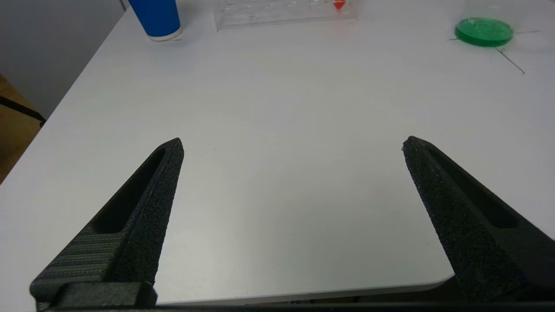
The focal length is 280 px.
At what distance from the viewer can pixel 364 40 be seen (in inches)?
16.70

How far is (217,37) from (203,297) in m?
0.40

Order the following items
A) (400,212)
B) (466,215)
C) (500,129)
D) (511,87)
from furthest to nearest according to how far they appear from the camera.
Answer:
(511,87)
(500,129)
(400,212)
(466,215)

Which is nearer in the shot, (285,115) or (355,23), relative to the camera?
(285,115)

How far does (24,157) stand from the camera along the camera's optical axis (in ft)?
1.02

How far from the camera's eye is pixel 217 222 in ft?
0.81

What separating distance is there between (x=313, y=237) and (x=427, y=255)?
0.09 m

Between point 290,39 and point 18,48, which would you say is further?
point 18,48

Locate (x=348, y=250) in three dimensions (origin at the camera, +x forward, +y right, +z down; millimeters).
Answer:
(222, 59, 77)

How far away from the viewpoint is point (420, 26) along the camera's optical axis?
442mm

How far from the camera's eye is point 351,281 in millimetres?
207

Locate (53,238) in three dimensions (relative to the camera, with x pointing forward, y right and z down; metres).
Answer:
(0.247, -0.197, 0.076)

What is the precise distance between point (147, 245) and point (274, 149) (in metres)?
0.22

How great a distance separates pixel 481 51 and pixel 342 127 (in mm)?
254

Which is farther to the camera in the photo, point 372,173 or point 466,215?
point 372,173

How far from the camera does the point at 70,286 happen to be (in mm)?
60

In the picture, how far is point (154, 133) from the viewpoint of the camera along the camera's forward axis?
0.32 m

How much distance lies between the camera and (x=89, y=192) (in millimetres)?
277

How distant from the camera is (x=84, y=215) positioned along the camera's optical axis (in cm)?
26.0

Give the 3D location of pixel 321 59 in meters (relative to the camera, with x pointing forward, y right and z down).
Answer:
(0.399, 0.066, -0.135)

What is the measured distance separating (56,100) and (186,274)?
0.97 m

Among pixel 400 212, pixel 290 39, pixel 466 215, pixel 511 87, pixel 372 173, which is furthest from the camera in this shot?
pixel 290 39

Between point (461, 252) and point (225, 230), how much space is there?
189mm
